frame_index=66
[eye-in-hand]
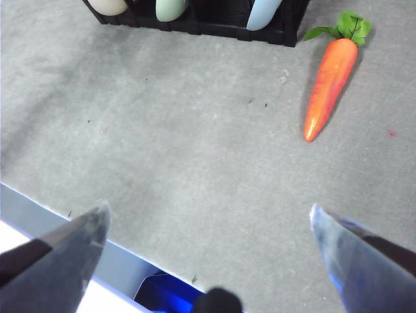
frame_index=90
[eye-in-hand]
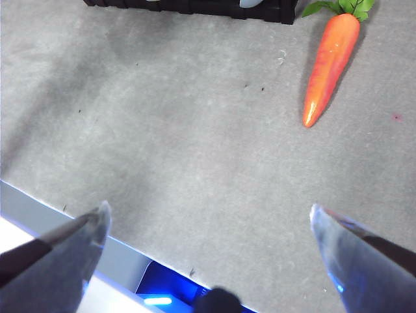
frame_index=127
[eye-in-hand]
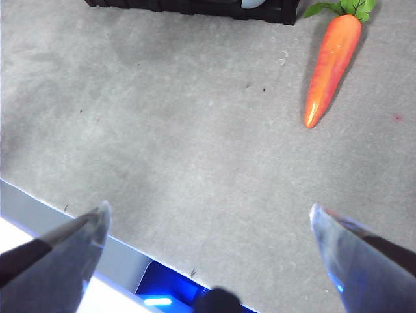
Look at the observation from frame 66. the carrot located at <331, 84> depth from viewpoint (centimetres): 36.6
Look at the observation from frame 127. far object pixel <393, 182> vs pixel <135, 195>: pixel <135, 195>
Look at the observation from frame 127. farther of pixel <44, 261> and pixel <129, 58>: pixel <129, 58>
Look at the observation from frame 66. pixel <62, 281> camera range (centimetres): 9.5
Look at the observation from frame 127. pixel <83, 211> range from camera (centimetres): 41.8
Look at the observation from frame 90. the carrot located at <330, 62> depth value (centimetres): 34.1
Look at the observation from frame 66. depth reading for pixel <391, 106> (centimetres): 36.3
